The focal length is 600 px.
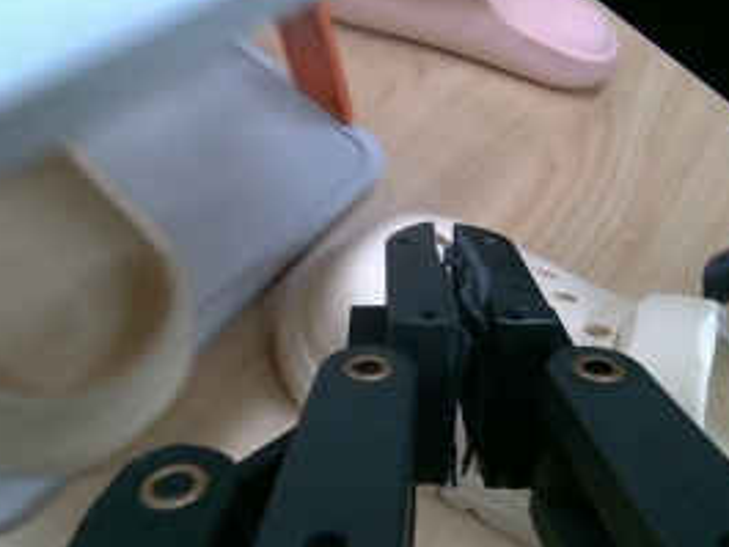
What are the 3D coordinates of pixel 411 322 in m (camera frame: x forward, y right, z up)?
(0.078, 0.006, -0.006)

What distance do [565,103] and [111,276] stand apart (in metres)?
0.325

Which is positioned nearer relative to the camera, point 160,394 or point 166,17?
point 166,17

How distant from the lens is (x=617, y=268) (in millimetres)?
338

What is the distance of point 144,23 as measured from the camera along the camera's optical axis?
0.300 feet

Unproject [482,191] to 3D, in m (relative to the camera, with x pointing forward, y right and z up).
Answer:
(0.336, 0.068, 0.047)

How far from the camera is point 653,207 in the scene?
375 mm

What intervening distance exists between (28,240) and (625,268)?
11.70 inches

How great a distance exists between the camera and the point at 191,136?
280mm

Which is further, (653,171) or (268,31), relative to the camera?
(653,171)

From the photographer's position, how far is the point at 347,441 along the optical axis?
0.061m

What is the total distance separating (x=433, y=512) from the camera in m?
0.236

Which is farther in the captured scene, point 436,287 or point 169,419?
point 169,419

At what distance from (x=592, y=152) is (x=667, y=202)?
0.059 m

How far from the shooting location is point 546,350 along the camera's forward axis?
3.06 inches

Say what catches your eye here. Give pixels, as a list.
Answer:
- clog (628, 322)

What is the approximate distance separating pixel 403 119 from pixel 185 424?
0.210 m

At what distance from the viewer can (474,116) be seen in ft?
1.202
